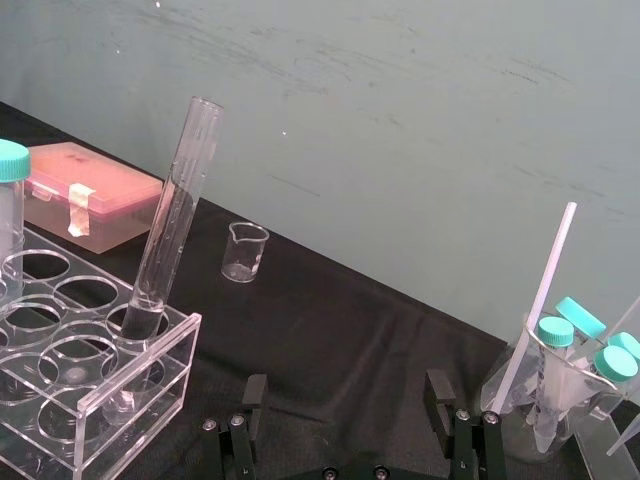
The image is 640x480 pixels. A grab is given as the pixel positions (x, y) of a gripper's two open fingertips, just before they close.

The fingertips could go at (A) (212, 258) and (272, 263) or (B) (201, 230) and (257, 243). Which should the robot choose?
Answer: A

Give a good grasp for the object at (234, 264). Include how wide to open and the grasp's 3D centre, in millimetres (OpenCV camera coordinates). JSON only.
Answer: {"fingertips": [[212, 249], [271, 264]], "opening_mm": 60, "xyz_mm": [-82, 11, 395]}

